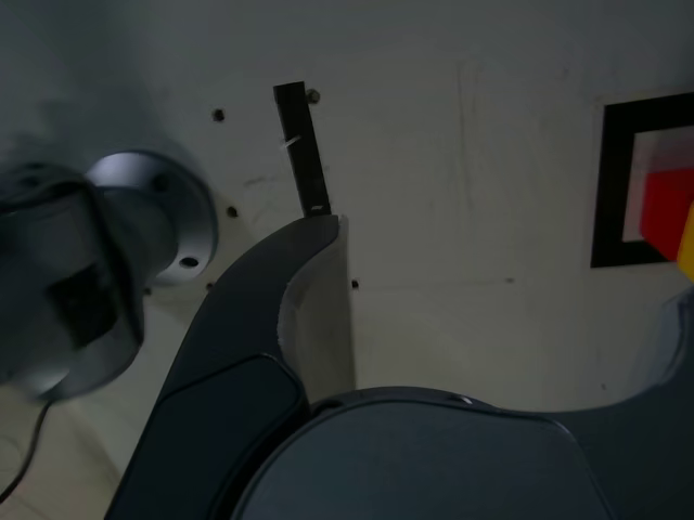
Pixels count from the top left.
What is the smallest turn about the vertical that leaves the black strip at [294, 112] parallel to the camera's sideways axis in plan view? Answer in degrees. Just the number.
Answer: 79
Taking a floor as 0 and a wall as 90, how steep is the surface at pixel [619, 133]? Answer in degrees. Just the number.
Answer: 0
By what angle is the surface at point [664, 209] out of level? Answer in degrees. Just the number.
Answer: 86
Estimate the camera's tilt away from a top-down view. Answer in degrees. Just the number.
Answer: 28
